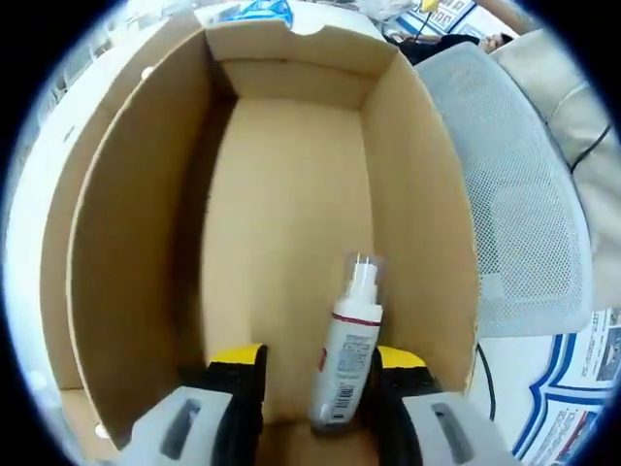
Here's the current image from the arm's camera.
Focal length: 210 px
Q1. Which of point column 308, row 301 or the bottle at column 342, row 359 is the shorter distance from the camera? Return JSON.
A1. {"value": "bottle at column 342, row 359"}

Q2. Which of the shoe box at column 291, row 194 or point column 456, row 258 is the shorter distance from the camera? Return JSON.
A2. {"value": "point column 456, row 258"}

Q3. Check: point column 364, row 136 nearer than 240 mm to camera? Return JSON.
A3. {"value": true}

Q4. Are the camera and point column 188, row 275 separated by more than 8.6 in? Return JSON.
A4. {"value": false}

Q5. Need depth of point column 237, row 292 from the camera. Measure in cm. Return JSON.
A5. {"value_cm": 12.4}

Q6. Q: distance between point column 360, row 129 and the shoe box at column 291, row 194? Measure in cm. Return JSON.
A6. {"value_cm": 10.2}

